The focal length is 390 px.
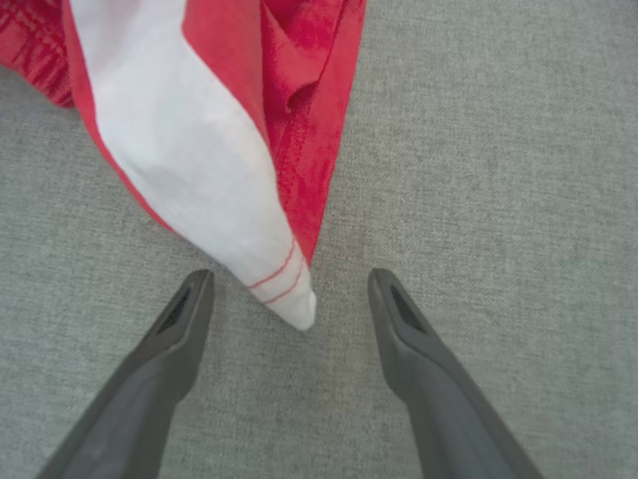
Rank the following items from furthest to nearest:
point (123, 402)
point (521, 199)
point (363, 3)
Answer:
point (363, 3) > point (521, 199) > point (123, 402)

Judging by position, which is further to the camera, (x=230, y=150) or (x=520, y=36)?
(x=520, y=36)

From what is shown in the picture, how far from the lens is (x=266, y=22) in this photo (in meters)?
0.11

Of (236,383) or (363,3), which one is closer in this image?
(236,383)

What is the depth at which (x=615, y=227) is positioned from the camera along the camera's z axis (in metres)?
0.12

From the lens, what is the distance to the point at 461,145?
0.13m

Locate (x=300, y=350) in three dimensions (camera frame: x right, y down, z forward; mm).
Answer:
(-5, 31, 110)

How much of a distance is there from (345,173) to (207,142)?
5.7cm

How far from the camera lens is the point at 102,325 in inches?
4.32

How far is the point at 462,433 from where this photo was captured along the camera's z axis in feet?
0.21

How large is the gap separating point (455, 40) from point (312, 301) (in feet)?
0.37

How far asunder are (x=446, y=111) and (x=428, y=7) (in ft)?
0.16

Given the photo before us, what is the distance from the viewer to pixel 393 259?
0.12 meters

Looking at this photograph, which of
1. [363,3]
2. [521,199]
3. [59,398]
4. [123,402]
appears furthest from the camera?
[363,3]

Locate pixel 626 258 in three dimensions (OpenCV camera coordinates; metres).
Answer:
(0.094, 0.006, 0.121)

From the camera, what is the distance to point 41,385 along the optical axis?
10.6 cm

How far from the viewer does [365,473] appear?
10.3 centimetres

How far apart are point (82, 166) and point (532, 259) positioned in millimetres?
144

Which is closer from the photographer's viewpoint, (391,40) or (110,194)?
(110,194)

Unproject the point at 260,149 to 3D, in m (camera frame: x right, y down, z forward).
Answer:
(-0.013, -0.019, 0.082)

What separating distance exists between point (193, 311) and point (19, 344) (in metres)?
0.06

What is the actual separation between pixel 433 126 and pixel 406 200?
0.03 meters

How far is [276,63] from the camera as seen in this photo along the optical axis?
112mm
